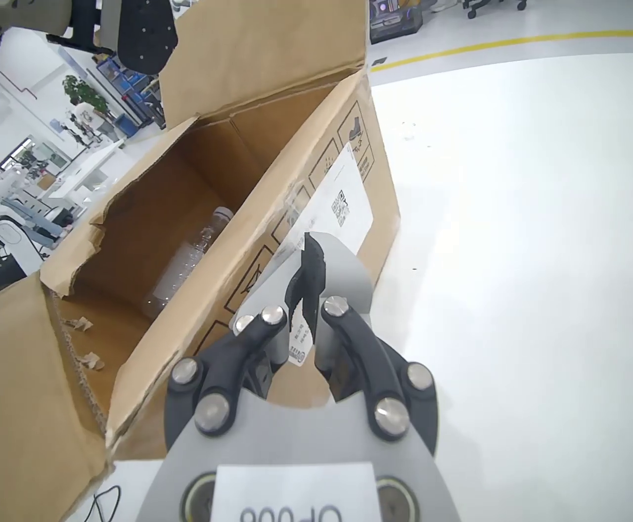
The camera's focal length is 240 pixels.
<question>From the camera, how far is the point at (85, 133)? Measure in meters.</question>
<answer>4.812 m</answer>
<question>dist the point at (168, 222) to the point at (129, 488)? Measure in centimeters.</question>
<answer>31.5 cm</answer>
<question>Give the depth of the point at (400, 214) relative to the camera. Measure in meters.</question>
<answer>0.253 m</answer>
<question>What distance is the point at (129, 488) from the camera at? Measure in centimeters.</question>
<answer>23.6 cm</answer>
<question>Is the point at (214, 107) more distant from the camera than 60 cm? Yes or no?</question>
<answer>no</answer>
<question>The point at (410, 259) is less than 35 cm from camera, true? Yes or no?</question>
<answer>yes</answer>
